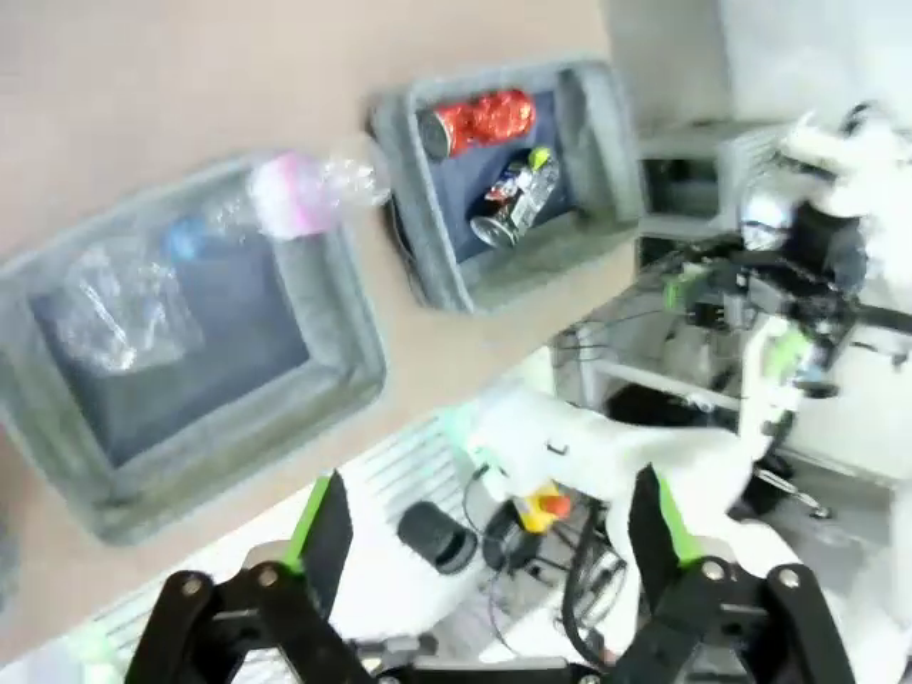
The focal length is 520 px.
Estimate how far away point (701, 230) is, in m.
1.487
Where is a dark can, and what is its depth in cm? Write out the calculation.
Pixel: (508, 210)
Endpoints: (497, 180), (538, 213)
Size in the image = sqrt((538 - 497)^2 + (213 - 180)^2) = 53 px
Physical size: about 5.7 cm
Distance = focal length * physical size / size in the image = 520 * 5.7 / 53 = 55.9 cm
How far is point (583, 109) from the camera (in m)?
0.542
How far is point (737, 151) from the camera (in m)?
1.319
